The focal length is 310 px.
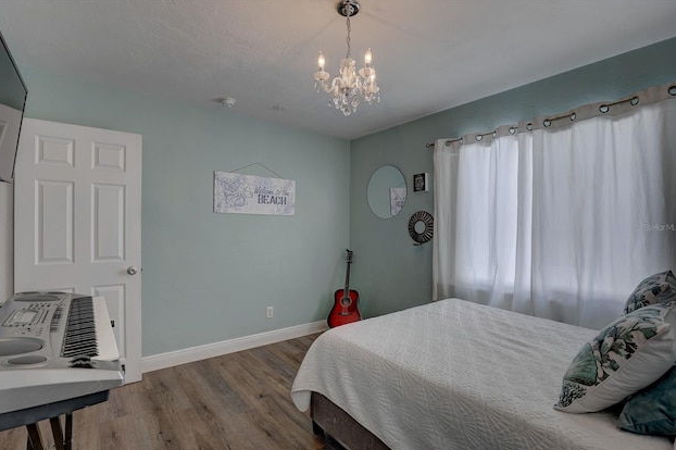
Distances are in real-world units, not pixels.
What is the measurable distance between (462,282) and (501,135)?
4.22 ft

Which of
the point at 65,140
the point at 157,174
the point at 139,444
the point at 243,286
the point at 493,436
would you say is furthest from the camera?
the point at 243,286

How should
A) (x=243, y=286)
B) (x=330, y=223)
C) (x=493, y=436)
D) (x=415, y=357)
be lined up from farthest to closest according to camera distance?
(x=330, y=223)
(x=243, y=286)
(x=415, y=357)
(x=493, y=436)

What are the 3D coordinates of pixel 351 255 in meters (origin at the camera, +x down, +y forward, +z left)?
(0.40, 4.05, -0.17)

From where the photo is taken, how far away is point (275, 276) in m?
3.52

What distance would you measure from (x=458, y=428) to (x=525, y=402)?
0.26m

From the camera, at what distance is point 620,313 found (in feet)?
6.62

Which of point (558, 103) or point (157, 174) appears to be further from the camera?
point (157, 174)

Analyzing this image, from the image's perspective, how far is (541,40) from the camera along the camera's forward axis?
194cm

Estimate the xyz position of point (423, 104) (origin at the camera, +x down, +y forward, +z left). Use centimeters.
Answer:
(-112, 296, -80)

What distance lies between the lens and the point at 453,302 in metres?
2.54

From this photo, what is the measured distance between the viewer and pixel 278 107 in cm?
300

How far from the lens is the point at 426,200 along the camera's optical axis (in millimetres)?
3236

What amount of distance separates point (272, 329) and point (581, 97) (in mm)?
3424

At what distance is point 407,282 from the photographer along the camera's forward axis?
3412mm

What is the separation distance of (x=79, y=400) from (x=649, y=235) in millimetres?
2748

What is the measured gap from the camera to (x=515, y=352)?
5.25 feet

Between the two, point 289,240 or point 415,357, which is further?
point 289,240

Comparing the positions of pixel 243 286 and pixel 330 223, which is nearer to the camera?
pixel 243 286

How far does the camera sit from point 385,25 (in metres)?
1.79

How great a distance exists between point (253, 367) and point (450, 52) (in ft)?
9.61

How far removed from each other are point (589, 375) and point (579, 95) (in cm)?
203

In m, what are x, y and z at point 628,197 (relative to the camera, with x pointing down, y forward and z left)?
(-0.17, 1.99, -1.82)
